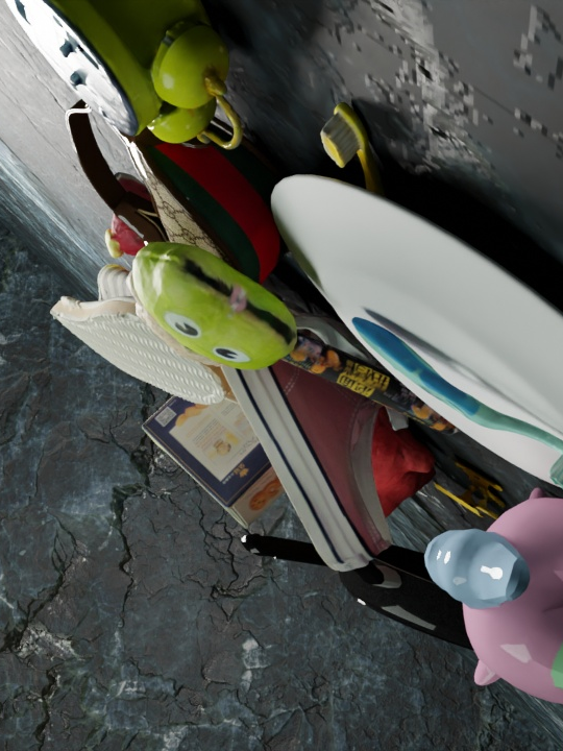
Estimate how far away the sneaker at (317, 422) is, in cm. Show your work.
Edge pixels: (295, 306), (349, 571)
True size across the view ~ 17.7 cm
Apparent size = sqrt((349 - 295)**2 + (571 - 306)**2) = 270 px
Focal length ~ 960 px
Depth = focal length * true size / apparent size = 960 * 17.7 / 270 = 62.9 cm
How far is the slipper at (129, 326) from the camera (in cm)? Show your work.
Edge pixels: (100, 269), (221, 402)
True size across the view ~ 14.0 cm
Apparent size = sqrt((221 - 100)**2 + (402 - 269)**2) = 180 px
Depth = focal length * true size / apparent size = 960 * 14.0 / 180 = 74.7 cm
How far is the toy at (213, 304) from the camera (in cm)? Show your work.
Edge pixels: (133, 256), (286, 357)
True size across the view ~ 9.5 cm
Apparent size = sqrt((286 - 133)**2 + (357 - 256)**2) = 183 px
Depth = focal length * true size / apparent size = 960 * 9.5 / 183 = 49.8 cm
